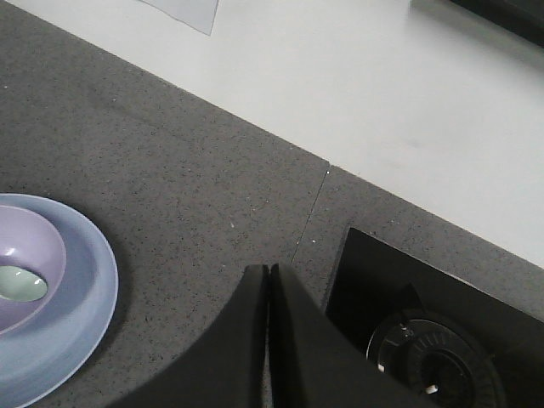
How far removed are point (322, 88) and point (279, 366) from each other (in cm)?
52.2

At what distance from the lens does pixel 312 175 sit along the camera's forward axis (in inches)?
25.17

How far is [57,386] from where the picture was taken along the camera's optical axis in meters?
0.363

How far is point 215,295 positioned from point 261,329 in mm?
415

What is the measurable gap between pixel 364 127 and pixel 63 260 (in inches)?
16.38

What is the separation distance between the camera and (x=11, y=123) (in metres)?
0.534

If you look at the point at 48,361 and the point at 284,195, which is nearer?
the point at 48,361

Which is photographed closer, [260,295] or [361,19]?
[260,295]

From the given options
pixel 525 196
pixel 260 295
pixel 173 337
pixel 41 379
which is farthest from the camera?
pixel 525 196

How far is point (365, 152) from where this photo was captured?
628 mm

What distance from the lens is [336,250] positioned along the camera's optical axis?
57.2 cm

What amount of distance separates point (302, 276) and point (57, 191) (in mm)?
315

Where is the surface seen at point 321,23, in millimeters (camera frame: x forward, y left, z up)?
(510, -58, 213)

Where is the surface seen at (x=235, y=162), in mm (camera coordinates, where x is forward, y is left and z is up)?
(608, 57, 50)

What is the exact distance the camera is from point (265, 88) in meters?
0.608

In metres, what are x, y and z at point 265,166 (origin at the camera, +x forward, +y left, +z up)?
(0.622, 0.012, 0.046)

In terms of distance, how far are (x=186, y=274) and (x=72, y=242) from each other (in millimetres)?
128

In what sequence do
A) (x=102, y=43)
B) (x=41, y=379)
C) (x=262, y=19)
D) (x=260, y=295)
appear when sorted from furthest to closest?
(x=102, y=43), (x=262, y=19), (x=41, y=379), (x=260, y=295)

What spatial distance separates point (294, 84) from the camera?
585 millimetres

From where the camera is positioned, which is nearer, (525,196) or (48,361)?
(48,361)

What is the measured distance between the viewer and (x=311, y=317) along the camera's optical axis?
0.087 metres

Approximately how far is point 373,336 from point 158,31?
504 mm

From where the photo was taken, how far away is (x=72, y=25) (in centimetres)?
64.9
